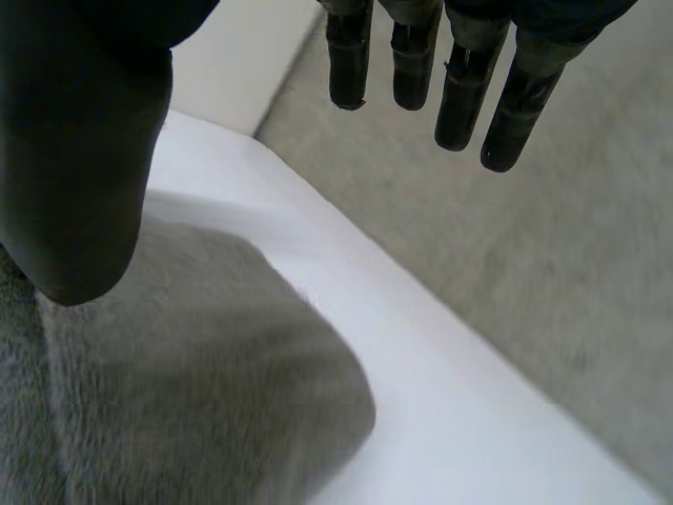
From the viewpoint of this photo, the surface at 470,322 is 26 inches away.
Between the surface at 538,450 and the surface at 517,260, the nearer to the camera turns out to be the surface at 538,450.
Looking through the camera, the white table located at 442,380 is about 18 inches away.
